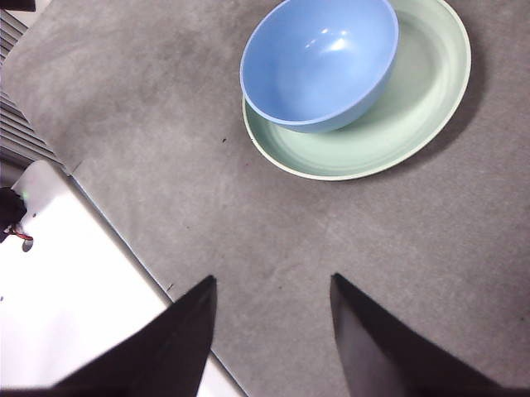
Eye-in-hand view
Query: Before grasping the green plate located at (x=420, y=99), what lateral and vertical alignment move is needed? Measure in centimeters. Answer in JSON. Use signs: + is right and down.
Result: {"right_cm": 12.4, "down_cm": -3.5}
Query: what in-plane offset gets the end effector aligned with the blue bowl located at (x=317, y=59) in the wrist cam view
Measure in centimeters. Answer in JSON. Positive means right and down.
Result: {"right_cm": 4.4, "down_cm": -6.5}
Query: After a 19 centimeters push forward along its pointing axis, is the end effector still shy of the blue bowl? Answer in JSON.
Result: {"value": true}
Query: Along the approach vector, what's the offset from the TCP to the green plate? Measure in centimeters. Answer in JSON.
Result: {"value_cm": 21.8}
